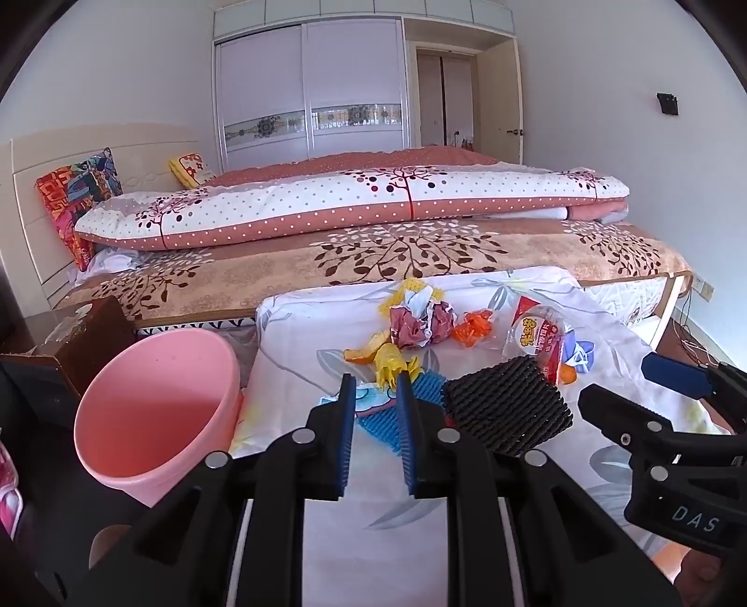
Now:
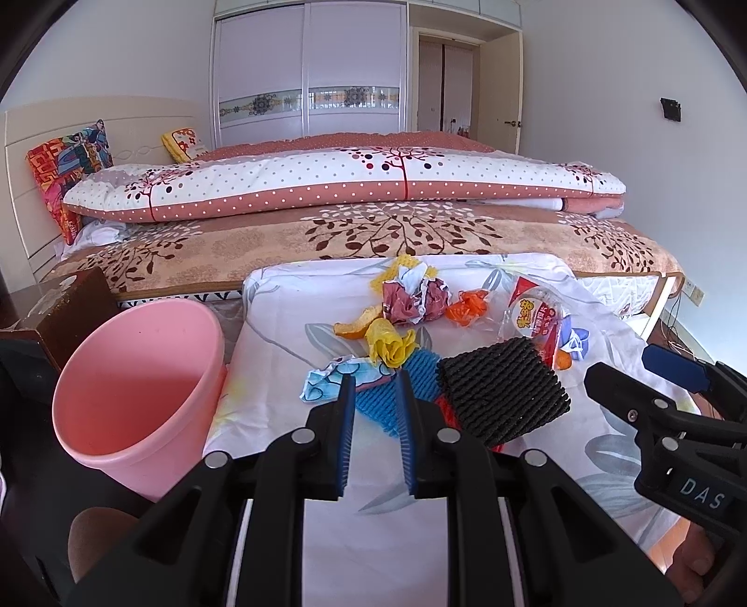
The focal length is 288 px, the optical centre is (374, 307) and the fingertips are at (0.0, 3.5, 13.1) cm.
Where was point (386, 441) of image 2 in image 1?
[394, 460]
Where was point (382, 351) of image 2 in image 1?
[388, 376]
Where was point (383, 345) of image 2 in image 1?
[389, 371]
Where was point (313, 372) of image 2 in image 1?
[325, 398]
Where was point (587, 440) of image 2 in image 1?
[592, 452]
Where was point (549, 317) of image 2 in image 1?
[552, 334]
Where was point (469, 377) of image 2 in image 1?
[473, 397]
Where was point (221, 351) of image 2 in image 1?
[237, 377]
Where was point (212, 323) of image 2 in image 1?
[227, 351]
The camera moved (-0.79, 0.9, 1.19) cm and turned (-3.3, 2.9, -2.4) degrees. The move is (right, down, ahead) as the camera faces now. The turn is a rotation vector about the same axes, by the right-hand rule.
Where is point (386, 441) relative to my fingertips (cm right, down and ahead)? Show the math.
In image 1: (394, 460)
Lens distortion: too large to triangulate
Estimated depth: about 19.5 cm
Right of the camera: about 0.9 cm
Down from the camera: about 9.8 cm
Offset = (right, down, depth) - fingertips = (0.9, 9.8, 19.5) - (0.0, 3.5, 13.1) = (0.9, 6.3, 6.4) cm
Would closing now pinch that exact spot? no
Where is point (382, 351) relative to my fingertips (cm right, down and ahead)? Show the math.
In image 1: (388, 376)
Lens distortion: small
With the camera's turn undone = (388, 376) rotated by (3.3, -2.9, 2.4) degrees = (371, 359)
Parallax in x = 371 - 382 = -11 px
Pixels from centre = 371 - 374 = -3 px
Depth = (focal length * move right - pixels from centre * move ahead) / parallax = (288 * (-0.79) - (-3) * 1.19) / (-11) = (-227.52 - (-3.57)) / (-11) = -223.95 / (-11) = 20.4 cm
Right of the camera = (x - centre x) * depth / focal length = (382 - 374) * 20.4 / 288 = 0.6 cm
Down from the camera = (y - centre y) * depth / focal length = (351 - 307) * 20.4 / 288 = 3.1 cm
Offset = (right, down, depth) - fingertips = (0.6, 3.1, 20.4) - (0.0, 3.5, 13.1) = (0.6, -0.4, 7.3) cm
Would closing now pinch that exact spot? no
